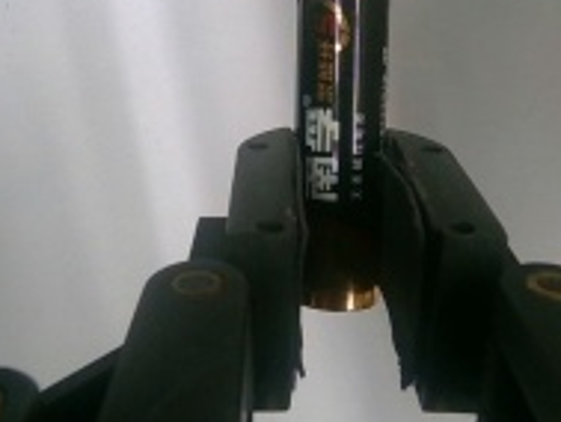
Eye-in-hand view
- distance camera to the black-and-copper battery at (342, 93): 10 centimetres
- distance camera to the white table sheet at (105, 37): 21 centimetres
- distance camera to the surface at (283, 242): 8 centimetres
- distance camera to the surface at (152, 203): 23 centimetres
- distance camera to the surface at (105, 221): 23 centimetres
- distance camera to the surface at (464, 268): 8 centimetres
